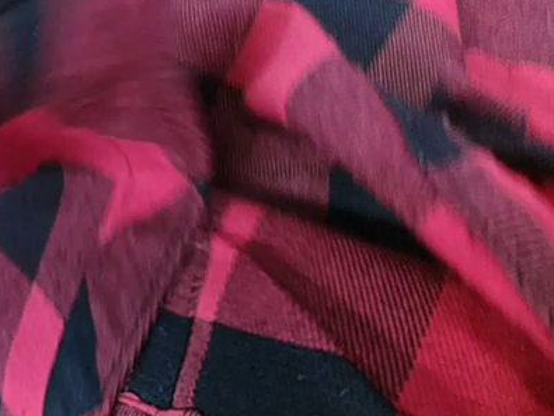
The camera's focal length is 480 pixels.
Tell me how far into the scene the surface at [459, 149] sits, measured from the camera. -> about 3.9 in
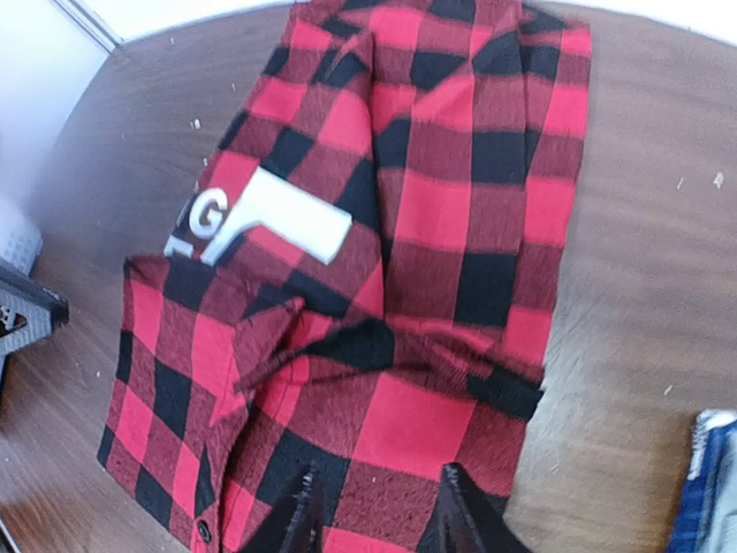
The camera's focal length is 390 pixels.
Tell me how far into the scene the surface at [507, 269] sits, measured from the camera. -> about 7.5 in
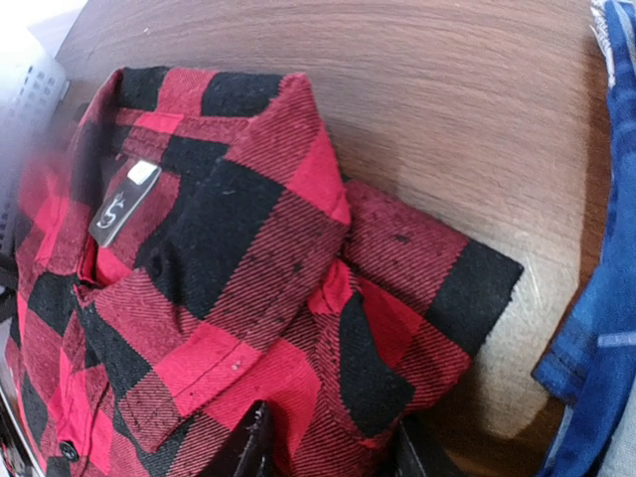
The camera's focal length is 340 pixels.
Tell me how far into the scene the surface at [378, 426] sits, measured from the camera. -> about 2.8 in
